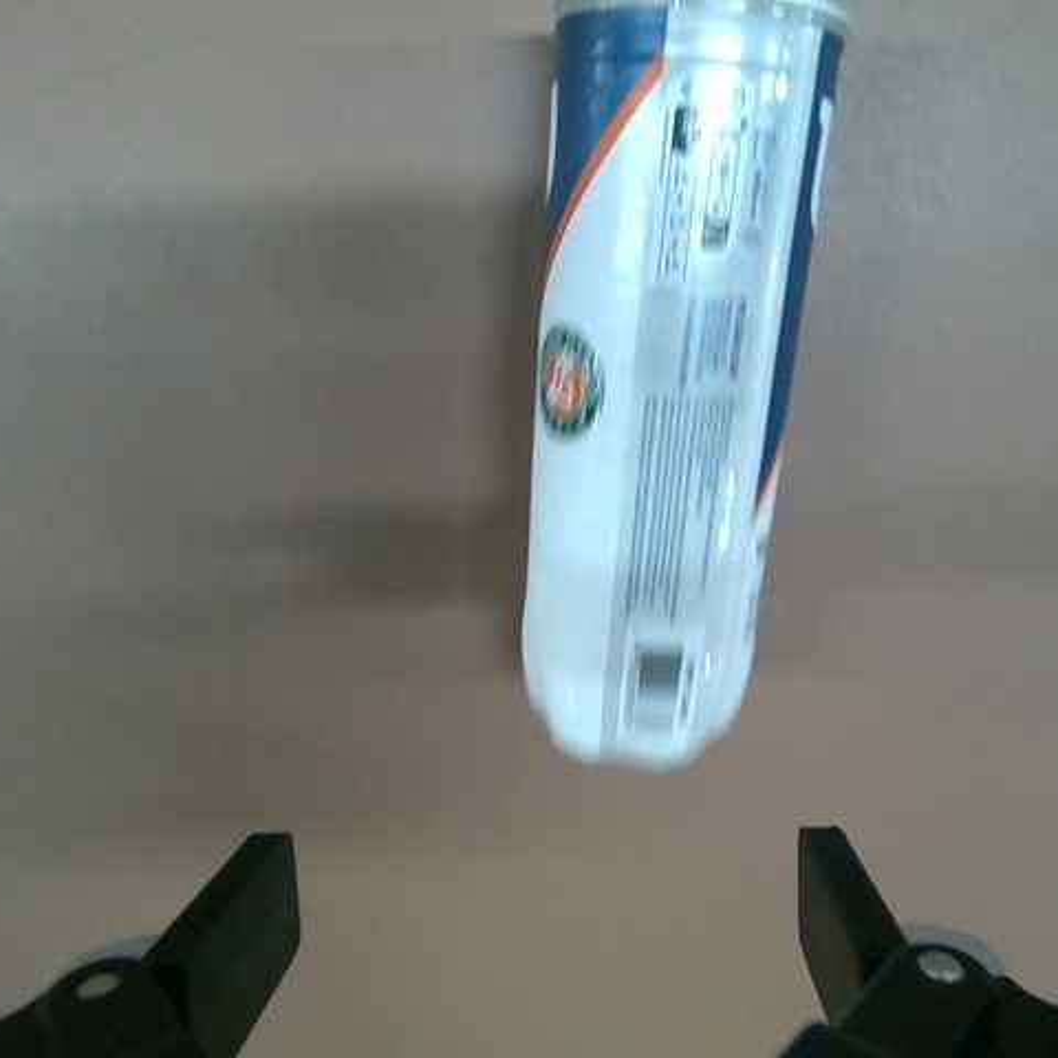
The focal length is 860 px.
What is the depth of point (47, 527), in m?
0.31
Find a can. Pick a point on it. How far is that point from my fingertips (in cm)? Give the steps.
Where the fingertips would meet: pixel (548, 843), depth ~ 16.4 cm
Can: pixel (666, 419), depth ~ 21.3 cm
Ahead = object depth - fingertip depth = 21.3 - 16.4 = 4.9 cm
Right of the fingertips ~ 2.6 cm
Down from the fingertips ~ -8.8 cm
Distance = sqrt(ahead**2 + right**2 + down**2) = sqrt(4.9**2 + 2.6**2 + (-8.8)**2) = 10.4 cm
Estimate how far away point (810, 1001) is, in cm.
38.4
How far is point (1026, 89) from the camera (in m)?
0.25
